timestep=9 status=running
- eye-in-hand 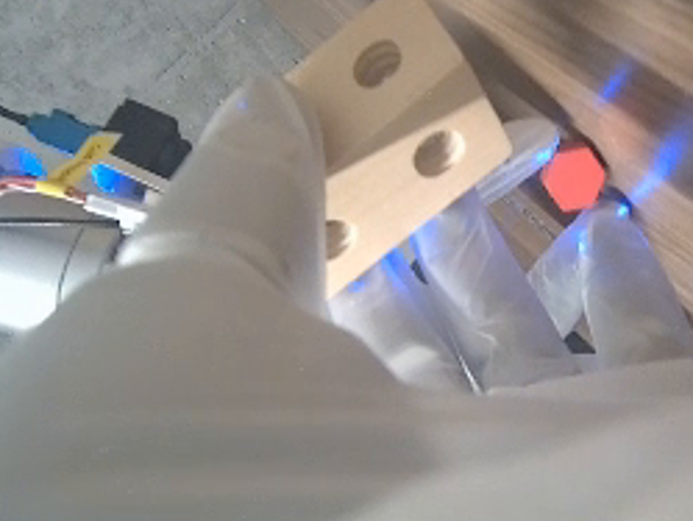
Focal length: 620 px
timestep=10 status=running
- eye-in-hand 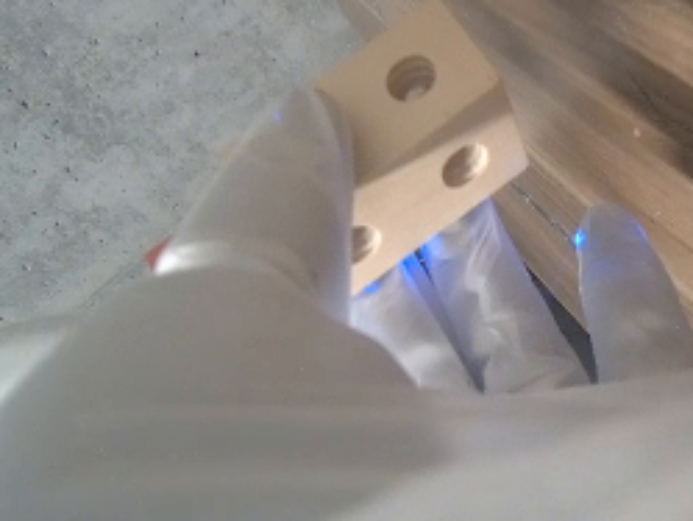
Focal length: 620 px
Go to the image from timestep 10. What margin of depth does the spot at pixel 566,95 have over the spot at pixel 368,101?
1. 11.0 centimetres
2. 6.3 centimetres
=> 1. 11.0 centimetres
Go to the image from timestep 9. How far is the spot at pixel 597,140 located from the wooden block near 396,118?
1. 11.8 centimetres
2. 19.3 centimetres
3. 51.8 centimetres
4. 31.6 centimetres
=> 1. 11.8 centimetres
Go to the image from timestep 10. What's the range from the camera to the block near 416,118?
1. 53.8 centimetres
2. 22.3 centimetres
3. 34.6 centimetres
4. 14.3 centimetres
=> 4. 14.3 centimetres
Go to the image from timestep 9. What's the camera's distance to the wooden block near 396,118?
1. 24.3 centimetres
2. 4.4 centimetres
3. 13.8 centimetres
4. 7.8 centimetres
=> 3. 13.8 centimetres
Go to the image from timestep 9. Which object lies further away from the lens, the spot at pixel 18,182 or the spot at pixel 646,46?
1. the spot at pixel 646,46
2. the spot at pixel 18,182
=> 2. the spot at pixel 18,182
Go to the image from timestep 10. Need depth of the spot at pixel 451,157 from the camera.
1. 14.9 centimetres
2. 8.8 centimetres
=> 1. 14.9 centimetres
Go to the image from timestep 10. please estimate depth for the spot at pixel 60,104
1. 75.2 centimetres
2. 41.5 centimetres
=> 1. 75.2 centimetres
